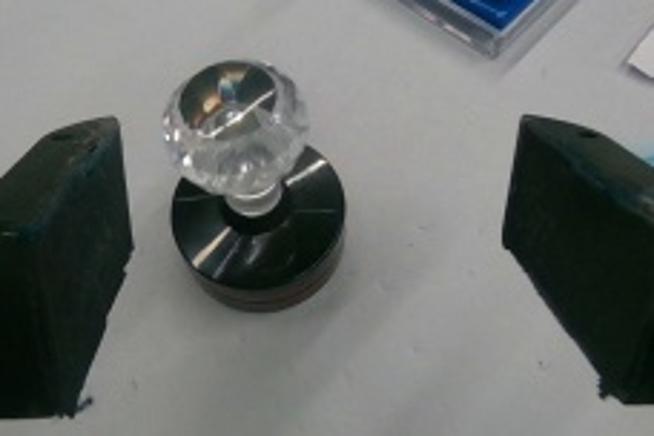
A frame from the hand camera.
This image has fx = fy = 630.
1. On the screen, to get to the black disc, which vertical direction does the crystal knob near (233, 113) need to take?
Down.
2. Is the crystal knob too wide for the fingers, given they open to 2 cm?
Yes.
